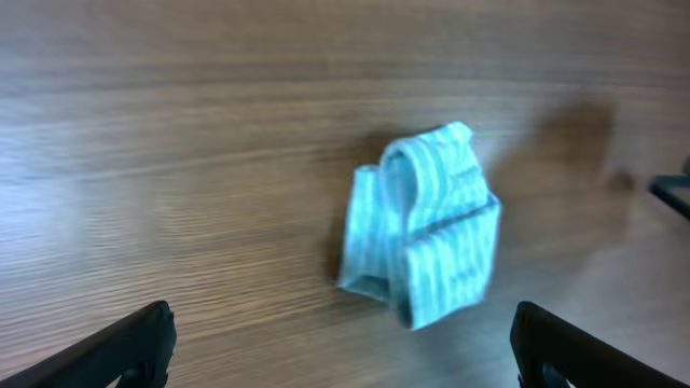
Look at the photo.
How far ahead of the fingertips, along the approach axis, is the striped fabric at column 425, row 206 in cm?
12.0

Within 3 centimetres, is the end effector aimed at the striped fabric at column 425, row 206? (Y/N)
N

